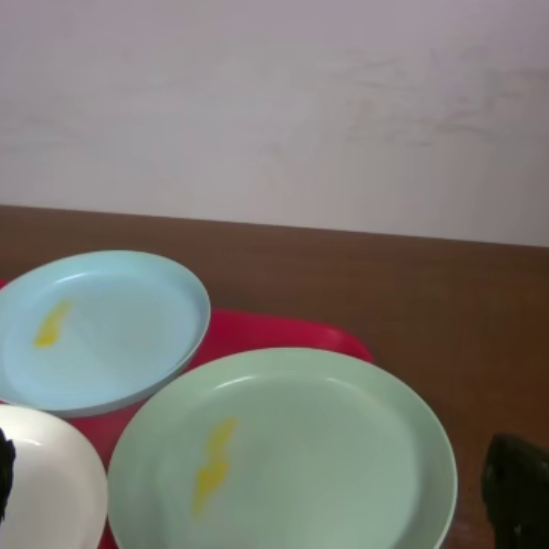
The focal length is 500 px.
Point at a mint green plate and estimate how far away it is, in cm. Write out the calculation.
Position in the image: (328, 465)
Endpoints: (116, 449), (450, 449)
Span in pixels = 450 - 116 = 334 px
True span ~ 18.5 cm
Distance from the camera = focal length * true span / span in pixels = 500 * 18.5 / 334 = 27.7 cm
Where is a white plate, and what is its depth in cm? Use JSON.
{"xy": [57, 500], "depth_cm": 27.3}
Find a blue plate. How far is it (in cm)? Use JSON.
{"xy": [84, 336], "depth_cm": 40.1}
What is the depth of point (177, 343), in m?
0.388
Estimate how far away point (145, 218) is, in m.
0.657
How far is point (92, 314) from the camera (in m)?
0.421
